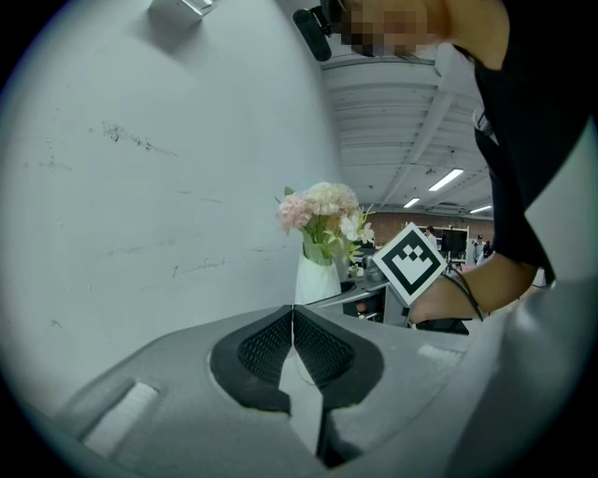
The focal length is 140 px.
Please determine whether the pink flowers at (321,207) is closer to the camera than pixel (275,276).
yes
If I'm looking through this camera, how far away is pixel (404,178)? Use metres.
about 2.533 metres
Which of these is closer to the viewer: pixel (354,288) or pixel (220,266)?
pixel (354,288)
Could you estimate how far pixel (209,179) is from the camera? Use metres.
about 0.186 metres
nearer the camera? pixel (330,162) or pixel (311,148)
pixel (311,148)
Distance, pixel (354,288) to the pink flowers at (321,207)? Use metres.
about 0.114 metres
